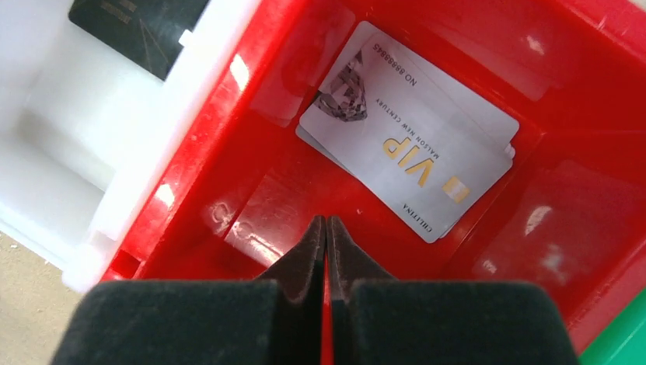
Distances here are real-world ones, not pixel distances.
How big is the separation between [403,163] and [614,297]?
0.089 meters

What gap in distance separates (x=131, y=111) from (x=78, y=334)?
0.522ft

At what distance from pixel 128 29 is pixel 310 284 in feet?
0.504

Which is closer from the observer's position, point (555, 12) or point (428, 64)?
point (555, 12)

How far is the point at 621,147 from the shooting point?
4.32 inches

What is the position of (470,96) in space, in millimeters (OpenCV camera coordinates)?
(67, -39, 152)

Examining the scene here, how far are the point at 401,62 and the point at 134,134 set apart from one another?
0.133 meters

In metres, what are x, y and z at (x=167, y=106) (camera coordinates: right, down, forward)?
(-0.040, -0.020, 0.087)

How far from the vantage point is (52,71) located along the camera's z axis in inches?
6.55

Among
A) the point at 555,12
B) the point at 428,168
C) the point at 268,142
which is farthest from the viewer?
the point at 428,168

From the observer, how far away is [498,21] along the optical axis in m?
0.102

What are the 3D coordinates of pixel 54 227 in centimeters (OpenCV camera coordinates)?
(-10.9, 1.8, 13.8)

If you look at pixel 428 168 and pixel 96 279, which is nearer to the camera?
pixel 96 279

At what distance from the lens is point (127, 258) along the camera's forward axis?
93mm

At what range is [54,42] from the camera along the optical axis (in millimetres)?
164

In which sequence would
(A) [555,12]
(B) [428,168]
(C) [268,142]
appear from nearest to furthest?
(A) [555,12] < (C) [268,142] < (B) [428,168]

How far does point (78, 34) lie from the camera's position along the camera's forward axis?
16.2 centimetres

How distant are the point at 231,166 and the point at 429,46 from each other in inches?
3.90

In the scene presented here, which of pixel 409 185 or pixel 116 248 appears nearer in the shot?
pixel 116 248

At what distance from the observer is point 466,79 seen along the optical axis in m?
0.149

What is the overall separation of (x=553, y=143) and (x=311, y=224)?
10.8cm

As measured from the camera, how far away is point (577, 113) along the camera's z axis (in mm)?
119

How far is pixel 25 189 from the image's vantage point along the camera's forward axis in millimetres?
147
